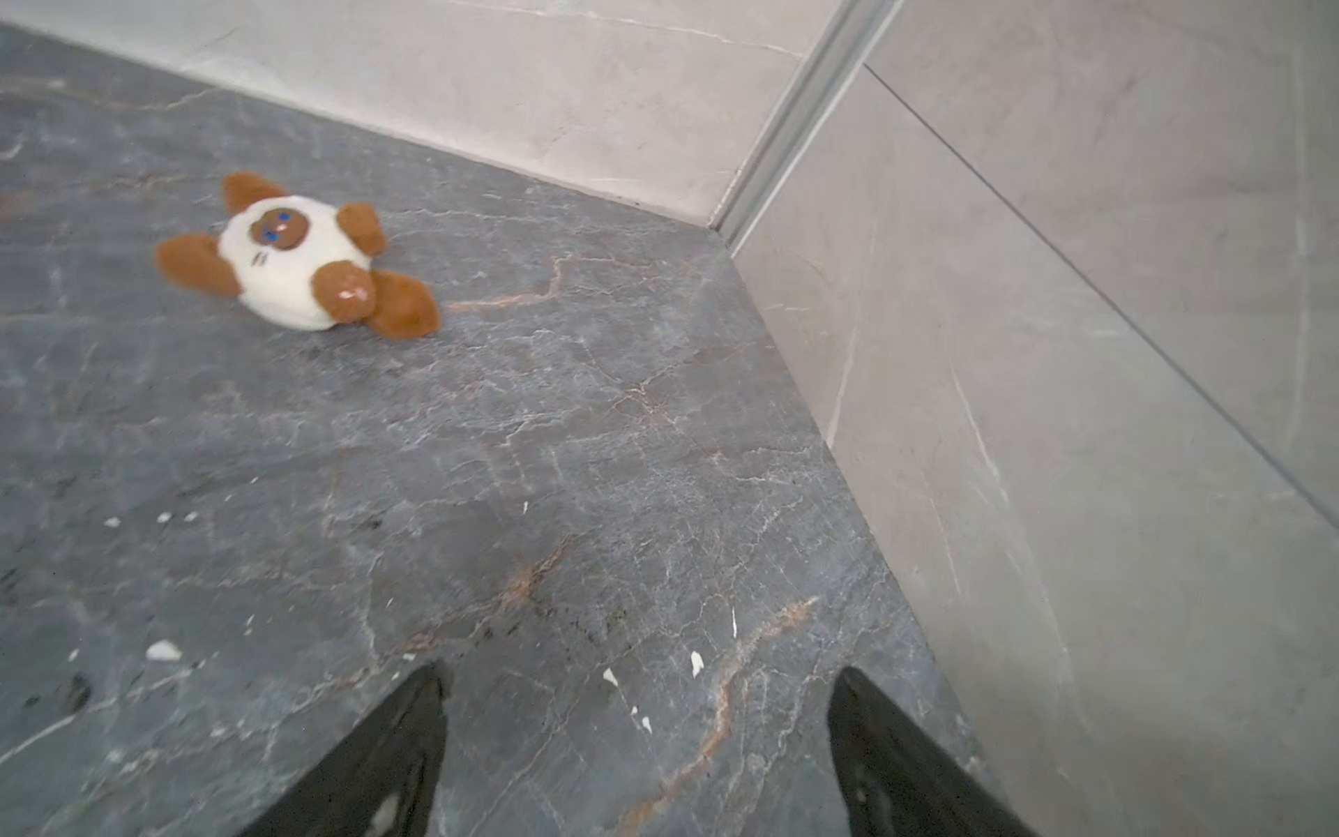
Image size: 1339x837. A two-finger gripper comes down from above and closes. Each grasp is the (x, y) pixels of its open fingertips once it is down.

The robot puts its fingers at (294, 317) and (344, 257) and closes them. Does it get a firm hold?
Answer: No

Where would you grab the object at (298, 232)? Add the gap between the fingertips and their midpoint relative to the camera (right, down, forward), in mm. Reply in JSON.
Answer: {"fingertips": [[204, 232], [393, 287]], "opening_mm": 85, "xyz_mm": [-180, -78, 248]}

